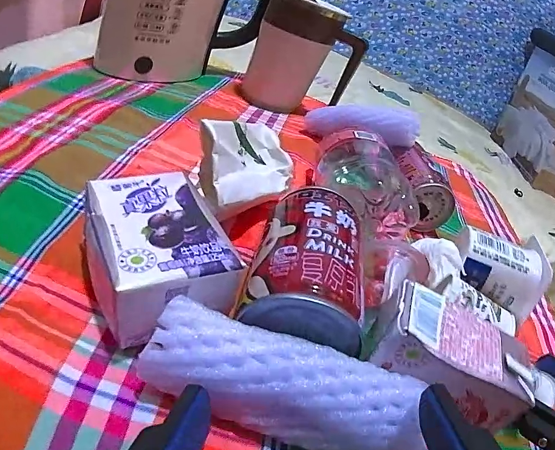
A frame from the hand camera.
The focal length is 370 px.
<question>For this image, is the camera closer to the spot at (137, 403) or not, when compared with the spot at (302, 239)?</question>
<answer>Yep.</answer>
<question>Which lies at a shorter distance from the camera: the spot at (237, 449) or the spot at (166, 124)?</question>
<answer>spot at (237, 449)</answer>
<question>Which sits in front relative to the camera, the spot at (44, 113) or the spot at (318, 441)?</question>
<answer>spot at (318, 441)</answer>
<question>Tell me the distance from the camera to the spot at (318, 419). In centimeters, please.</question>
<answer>10.8</answer>
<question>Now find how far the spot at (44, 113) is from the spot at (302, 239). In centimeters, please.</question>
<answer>25.5</answer>
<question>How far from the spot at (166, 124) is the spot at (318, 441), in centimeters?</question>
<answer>26.7</answer>
